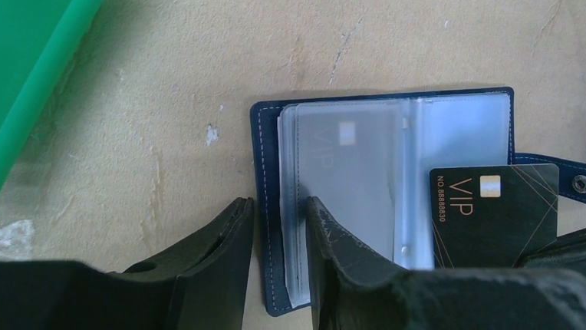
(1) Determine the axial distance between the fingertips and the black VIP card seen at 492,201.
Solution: 6mm
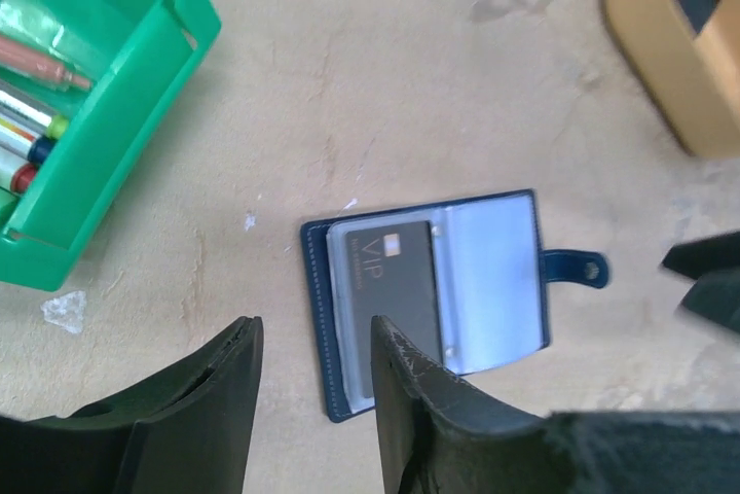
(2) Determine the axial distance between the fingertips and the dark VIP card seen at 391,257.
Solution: 69mm
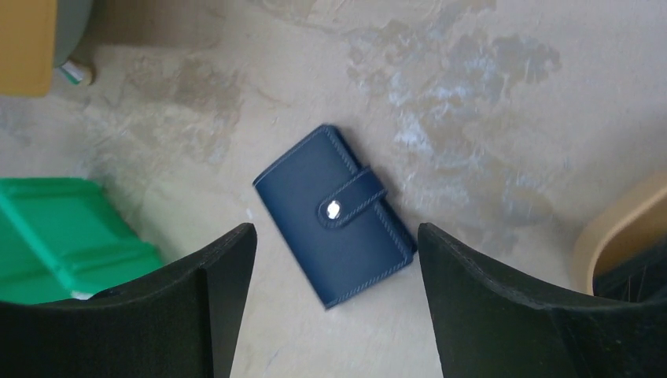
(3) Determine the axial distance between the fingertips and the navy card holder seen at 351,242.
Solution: 30mm
